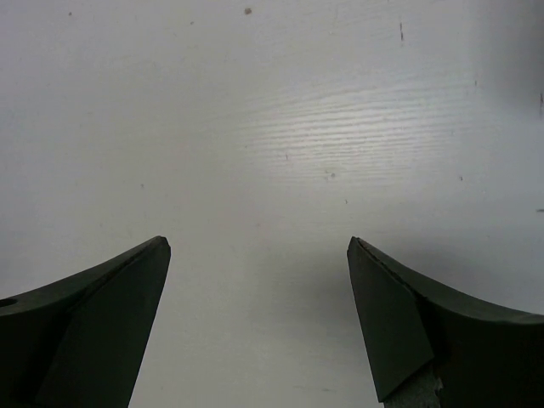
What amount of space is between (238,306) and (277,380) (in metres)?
0.073

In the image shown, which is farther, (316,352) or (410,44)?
(316,352)

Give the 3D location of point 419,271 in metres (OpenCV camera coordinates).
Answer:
(0.109, 0.046, 0.246)

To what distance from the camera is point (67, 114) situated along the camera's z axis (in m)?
0.358

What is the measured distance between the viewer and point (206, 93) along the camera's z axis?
0.977ft

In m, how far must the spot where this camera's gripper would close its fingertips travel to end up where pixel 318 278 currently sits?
0.137

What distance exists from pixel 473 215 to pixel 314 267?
122 mm

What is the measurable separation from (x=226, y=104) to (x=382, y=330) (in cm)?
23.9

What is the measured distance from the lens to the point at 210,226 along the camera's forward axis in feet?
0.999

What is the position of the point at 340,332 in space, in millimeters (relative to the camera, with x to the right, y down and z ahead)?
(55, 100, 269)

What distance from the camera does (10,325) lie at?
0.060 meters

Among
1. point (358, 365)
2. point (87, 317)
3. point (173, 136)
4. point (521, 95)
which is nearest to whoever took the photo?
point (87, 317)

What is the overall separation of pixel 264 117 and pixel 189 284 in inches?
6.66

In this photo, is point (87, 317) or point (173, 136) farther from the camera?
point (173, 136)

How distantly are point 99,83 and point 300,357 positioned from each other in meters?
0.331

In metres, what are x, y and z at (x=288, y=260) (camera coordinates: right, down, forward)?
(0.014, 0.043, 0.281)

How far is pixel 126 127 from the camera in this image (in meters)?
0.331

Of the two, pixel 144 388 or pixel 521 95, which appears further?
pixel 144 388

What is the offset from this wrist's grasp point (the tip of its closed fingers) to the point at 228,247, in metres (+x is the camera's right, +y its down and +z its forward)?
(-0.033, 0.018, 0.150)

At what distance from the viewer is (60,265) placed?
1.235 ft

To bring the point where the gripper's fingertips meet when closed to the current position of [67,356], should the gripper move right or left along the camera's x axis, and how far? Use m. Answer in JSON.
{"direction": "left", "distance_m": 0.042}

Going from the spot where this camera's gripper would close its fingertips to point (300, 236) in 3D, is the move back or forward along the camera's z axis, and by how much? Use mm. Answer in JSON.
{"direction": "forward", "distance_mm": 127}

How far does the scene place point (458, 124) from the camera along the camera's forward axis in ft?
0.757

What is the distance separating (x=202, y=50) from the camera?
0.297 metres

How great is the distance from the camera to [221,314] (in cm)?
30.7

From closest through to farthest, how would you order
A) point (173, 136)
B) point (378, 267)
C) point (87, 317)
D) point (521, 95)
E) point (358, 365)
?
point (87, 317)
point (378, 267)
point (521, 95)
point (358, 365)
point (173, 136)

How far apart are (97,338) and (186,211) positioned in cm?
22.7
